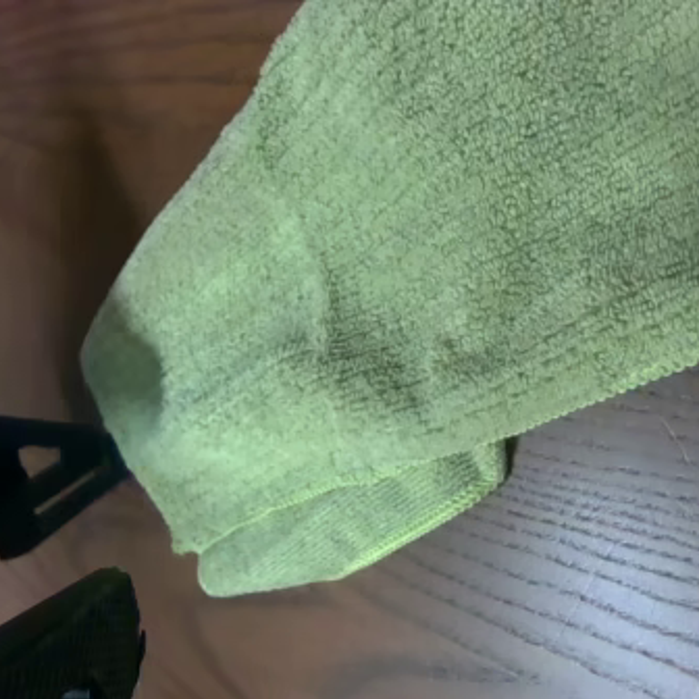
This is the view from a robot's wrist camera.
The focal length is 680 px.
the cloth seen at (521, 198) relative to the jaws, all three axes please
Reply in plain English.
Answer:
Estimate: 1.0 inches right, 1.5 inches up and 4.2 inches forward.
